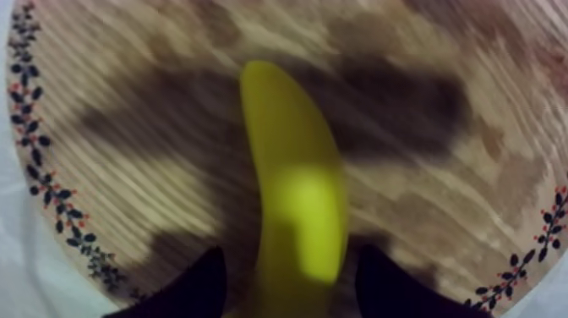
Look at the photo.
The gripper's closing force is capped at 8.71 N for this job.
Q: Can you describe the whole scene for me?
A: A long, slightly curved yellow object with a bright patch on it sits in the middle of the view, with dark gripper tips on either side at the bottom. Behind it is a round surface with a wood-grain look, dark blurry shadows and a trim of dark leaves and red berries. A pale surface shows at the corners, and the image is rather blurry.
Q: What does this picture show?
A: A yellow, banana-like object is seen close up over a round wood-patterned surface with a leafy, berry-dotted border.
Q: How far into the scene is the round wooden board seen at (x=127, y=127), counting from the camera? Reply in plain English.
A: I'd estimate 0.140 m.
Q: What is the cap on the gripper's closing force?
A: 8.71 N
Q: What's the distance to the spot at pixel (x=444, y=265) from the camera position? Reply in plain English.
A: I'd say 0.160 m.
